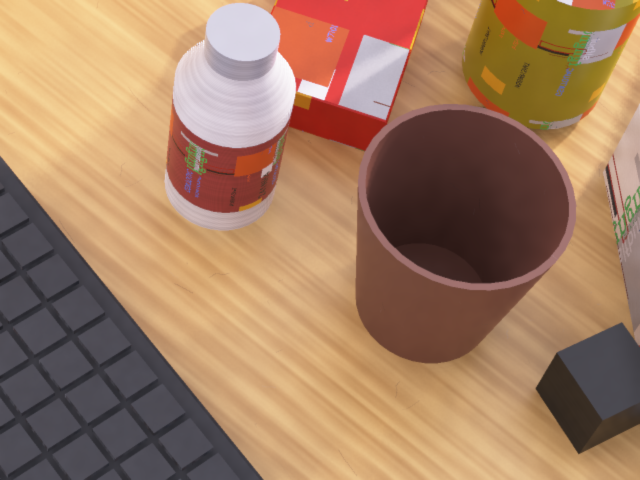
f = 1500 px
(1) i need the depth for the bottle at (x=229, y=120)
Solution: 61.4 cm from the camera.
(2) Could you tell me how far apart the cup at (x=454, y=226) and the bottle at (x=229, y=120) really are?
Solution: Just about 12.4 cm.
